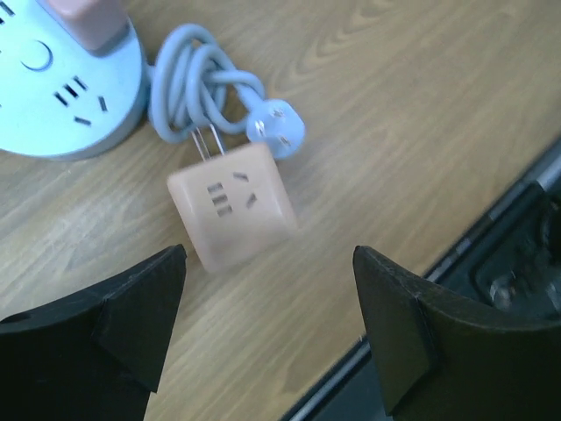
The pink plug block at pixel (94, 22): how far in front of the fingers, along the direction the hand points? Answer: Roughly 7.5 centimetres.
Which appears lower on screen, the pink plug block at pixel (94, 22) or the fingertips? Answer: The fingertips.
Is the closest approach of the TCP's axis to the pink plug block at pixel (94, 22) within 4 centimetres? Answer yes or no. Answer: no
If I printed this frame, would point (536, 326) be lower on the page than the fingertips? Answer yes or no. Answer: Yes.
